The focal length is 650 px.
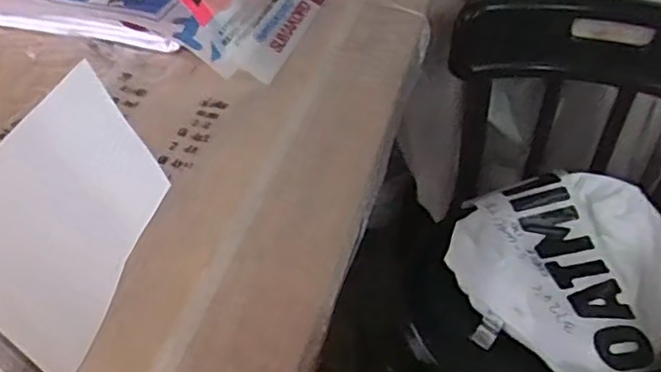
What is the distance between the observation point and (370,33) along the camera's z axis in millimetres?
707

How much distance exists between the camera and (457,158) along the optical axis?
102.1 centimetres

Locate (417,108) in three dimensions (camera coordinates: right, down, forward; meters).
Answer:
(0.127, -0.113, 0.954)

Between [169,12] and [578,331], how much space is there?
23.77 inches

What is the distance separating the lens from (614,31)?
87.7 centimetres

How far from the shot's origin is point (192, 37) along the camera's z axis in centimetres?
60.4

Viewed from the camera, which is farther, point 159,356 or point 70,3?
point 70,3

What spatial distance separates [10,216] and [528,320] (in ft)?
2.476

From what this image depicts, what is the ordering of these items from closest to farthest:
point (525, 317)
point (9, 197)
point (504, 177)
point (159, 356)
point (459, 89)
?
point (9, 197), point (159, 356), point (525, 317), point (459, 89), point (504, 177)

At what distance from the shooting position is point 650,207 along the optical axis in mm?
948

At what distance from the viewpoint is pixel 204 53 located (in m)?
0.611

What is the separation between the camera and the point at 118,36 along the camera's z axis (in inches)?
26.51

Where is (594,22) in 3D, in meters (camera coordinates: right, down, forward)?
(0.347, -0.215, 0.869)

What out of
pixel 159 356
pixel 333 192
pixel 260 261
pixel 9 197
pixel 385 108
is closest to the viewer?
pixel 9 197

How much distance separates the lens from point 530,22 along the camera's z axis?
0.866m

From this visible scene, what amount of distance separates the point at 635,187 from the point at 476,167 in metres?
0.228

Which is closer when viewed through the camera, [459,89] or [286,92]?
[286,92]

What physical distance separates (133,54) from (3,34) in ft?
0.519

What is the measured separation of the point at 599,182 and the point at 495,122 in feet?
0.561

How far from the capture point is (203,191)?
0.522m

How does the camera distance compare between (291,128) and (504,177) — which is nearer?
(291,128)

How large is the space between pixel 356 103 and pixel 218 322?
274 mm

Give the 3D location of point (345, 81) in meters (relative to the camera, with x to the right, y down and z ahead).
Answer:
(0.015, -0.104, 0.644)
